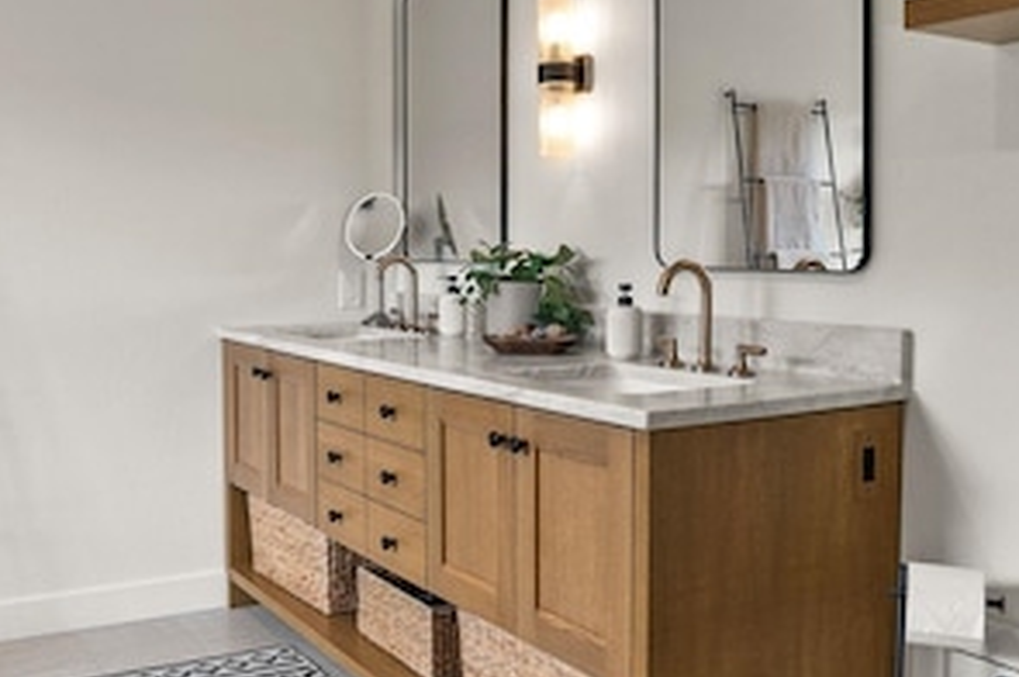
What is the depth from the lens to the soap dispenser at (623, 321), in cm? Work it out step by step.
Edge pixels: (623, 281), (623, 361)
Physical size parallel to the image plane ≈ 20.8 cm
Size in the image = 361 − 281 = 80 px
Focal length ≈ 1140 px
Distance from the camera = focal length × physical size / size in the image = 1140 × 20.8 / 80 = 296.4 cm
